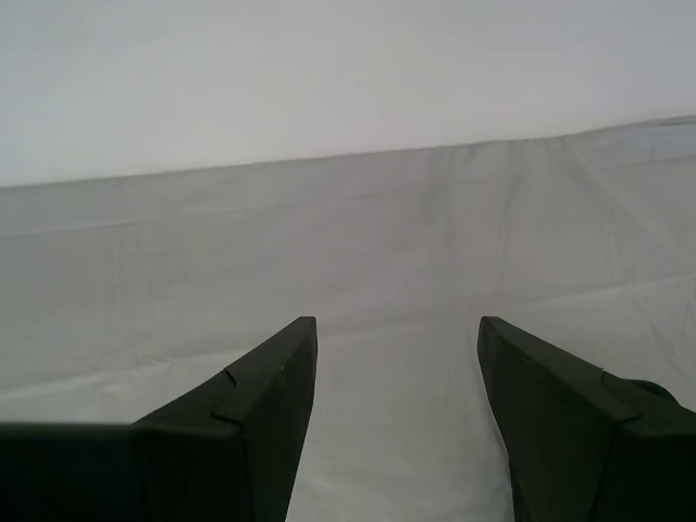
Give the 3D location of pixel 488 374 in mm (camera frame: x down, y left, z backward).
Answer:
(25, -30, -97)

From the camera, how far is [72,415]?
0.374 meters

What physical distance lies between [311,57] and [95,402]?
14.63 inches

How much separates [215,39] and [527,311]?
0.387 meters

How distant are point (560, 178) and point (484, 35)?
200mm

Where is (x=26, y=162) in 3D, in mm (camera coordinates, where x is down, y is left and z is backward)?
(-106, 342, -436)

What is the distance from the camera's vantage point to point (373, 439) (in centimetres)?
37.5

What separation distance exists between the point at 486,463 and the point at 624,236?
0.988ft

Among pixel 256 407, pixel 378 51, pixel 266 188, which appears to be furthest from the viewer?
pixel 266 188

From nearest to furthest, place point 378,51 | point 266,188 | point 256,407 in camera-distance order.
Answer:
point 256,407 → point 378,51 → point 266,188

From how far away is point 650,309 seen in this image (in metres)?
0.442

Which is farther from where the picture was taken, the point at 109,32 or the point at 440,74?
the point at 440,74

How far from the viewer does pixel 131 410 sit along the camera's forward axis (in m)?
0.377

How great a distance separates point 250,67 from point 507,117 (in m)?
0.302

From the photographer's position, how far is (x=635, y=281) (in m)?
0.455

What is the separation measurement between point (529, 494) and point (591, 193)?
0.508 metres

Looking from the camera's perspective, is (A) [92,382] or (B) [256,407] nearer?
(B) [256,407]

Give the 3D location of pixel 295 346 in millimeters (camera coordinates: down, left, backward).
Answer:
(16, 12, -84)

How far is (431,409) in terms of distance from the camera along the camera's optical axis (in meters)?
0.389

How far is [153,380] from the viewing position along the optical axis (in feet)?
1.279

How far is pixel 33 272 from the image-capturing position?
1.421 ft

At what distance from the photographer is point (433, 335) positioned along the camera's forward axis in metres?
0.420

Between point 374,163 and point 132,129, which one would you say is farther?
point 374,163
